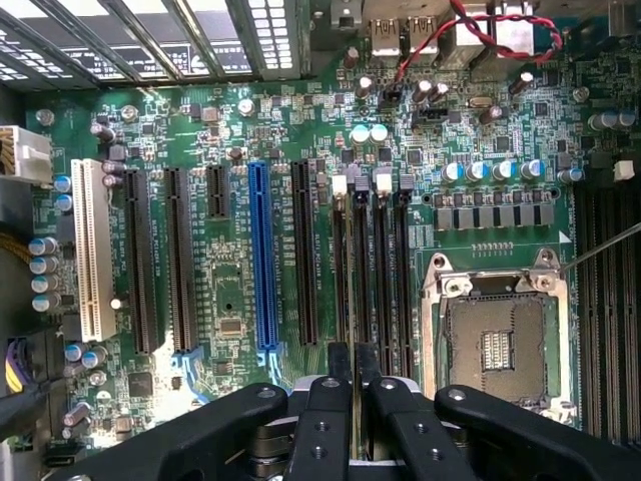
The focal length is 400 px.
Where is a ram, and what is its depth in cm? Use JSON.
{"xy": [352, 303], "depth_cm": 19.5}
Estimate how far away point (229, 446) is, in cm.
9.1
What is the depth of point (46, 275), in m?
0.194
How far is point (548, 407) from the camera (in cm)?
20.4
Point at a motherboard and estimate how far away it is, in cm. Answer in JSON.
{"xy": [225, 301], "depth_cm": 20.2}
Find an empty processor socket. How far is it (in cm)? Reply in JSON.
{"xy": [499, 336], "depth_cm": 20.3}
